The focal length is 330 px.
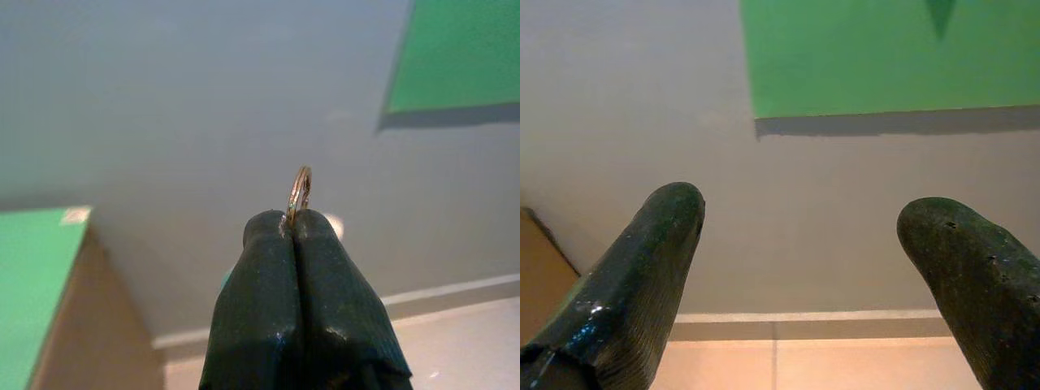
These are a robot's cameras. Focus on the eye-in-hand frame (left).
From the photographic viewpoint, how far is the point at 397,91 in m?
0.400

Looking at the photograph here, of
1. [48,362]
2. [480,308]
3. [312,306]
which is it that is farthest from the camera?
[480,308]

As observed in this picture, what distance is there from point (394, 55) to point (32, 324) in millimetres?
447

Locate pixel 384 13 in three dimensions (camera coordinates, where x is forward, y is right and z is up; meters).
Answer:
(0.334, 0.127, 0.187)

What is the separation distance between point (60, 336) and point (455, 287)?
83.0cm

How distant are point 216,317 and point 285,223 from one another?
0.104 ft

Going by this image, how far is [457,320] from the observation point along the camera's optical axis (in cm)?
82.4

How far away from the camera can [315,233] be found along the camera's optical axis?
0.254 feet

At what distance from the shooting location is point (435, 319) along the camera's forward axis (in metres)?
0.825

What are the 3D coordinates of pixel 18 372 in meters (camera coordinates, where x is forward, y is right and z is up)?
(0.255, -0.185, -0.136)

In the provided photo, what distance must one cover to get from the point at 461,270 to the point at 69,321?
0.801m

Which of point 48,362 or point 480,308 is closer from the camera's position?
point 48,362

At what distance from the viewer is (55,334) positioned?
0.945ft

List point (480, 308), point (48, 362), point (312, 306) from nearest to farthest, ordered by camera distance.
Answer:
point (312, 306) < point (48, 362) < point (480, 308)

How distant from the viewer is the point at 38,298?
0.303 m

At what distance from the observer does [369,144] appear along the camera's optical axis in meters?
0.449

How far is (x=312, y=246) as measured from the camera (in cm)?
7.2

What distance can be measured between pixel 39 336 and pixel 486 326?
94.8 centimetres

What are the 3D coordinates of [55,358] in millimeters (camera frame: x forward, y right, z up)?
(283, -176, -140)

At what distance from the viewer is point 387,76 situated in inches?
15.16

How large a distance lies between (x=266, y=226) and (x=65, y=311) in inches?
12.32

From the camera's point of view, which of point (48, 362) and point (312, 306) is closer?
point (312, 306)
